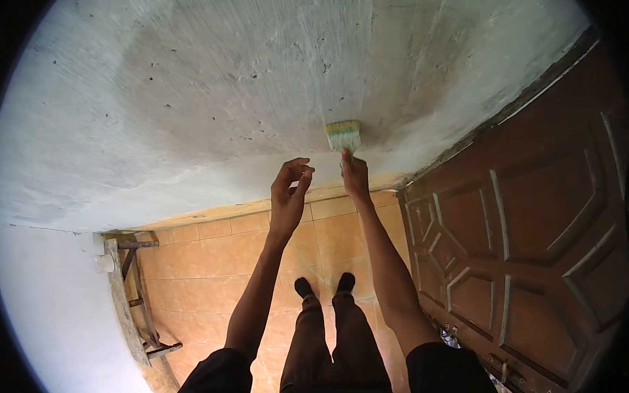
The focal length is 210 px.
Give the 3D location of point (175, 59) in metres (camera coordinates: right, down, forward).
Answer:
(-0.160, -0.159, 0.168)

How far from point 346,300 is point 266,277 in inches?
39.93

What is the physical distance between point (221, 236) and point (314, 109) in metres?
1.367

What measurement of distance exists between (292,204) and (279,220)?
0.119 ft

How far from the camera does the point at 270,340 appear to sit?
51.58 inches

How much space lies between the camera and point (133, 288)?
124.0 centimetres

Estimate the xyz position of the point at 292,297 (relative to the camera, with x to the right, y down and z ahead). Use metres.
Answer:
(-0.150, 0.686, 1.326)

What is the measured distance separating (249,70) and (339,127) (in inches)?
9.23

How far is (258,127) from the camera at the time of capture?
38.4cm

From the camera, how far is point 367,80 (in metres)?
0.286

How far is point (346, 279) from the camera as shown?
133.7cm

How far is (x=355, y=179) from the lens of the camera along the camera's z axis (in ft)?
1.544

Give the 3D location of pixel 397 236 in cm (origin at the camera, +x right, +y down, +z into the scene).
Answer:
(54.8, 26.4, 132.3)

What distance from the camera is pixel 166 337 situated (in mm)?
1358

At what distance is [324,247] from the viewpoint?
139.5 cm

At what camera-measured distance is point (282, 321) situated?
1.318 meters

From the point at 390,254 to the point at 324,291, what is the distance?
1048 millimetres

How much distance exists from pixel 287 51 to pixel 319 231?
1.278 meters
